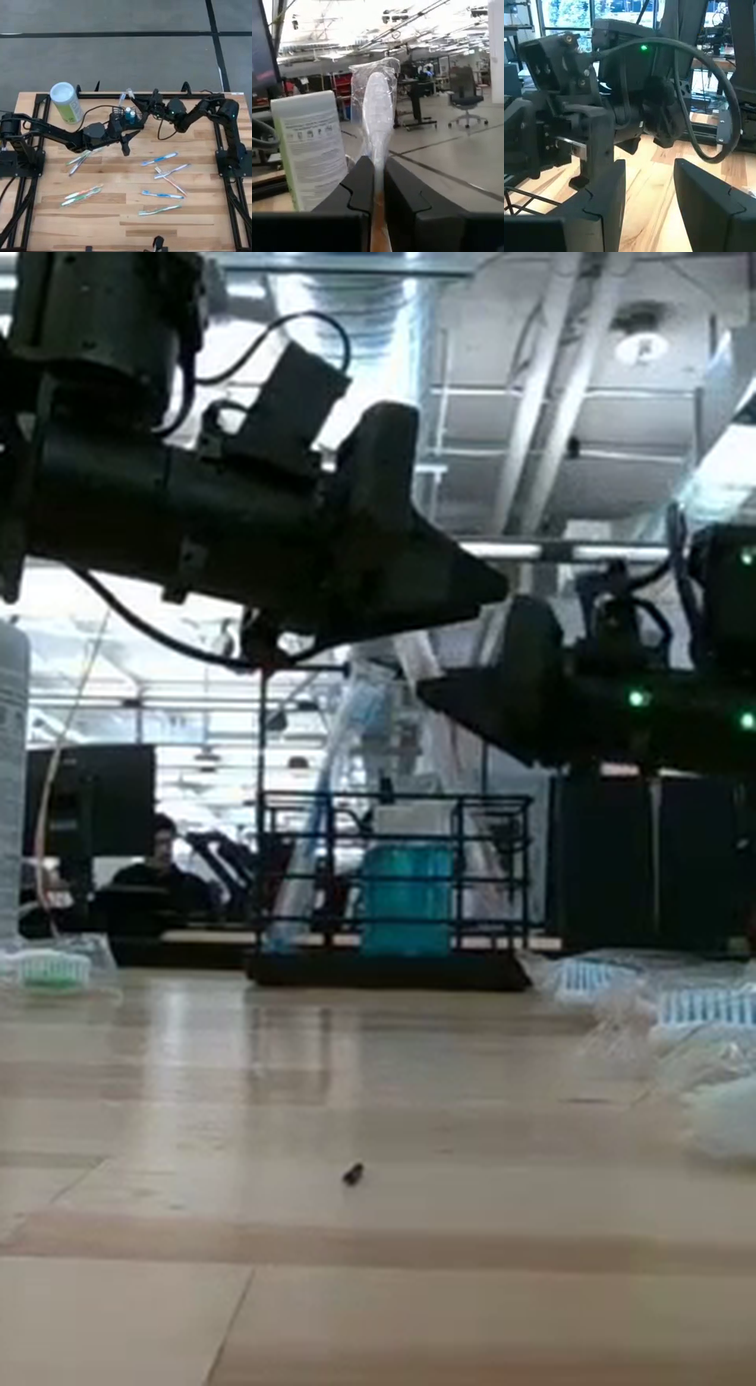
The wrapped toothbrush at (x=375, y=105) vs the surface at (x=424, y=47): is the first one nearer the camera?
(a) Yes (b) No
a

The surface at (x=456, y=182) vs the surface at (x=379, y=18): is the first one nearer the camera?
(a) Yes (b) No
a

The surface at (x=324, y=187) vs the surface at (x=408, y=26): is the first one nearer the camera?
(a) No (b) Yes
b

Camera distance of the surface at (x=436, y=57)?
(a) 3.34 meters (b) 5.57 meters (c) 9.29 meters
b

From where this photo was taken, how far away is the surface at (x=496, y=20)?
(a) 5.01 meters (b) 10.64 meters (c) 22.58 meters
a

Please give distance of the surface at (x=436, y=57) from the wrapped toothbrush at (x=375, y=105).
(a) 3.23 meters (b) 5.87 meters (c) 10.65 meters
b

